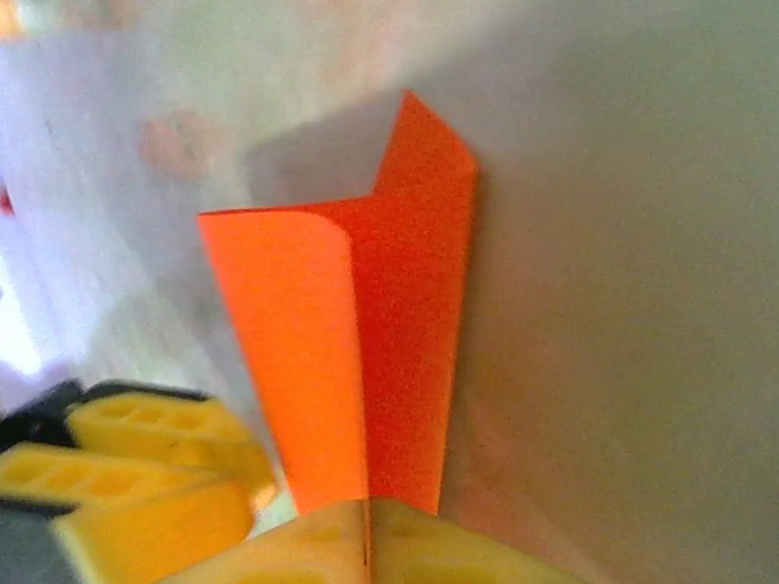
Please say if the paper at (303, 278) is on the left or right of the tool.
left
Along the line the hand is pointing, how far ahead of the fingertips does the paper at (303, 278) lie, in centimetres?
3.3 centimetres
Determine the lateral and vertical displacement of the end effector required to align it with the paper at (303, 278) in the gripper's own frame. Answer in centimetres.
left 1.1 centimetres, up 2.8 centimetres
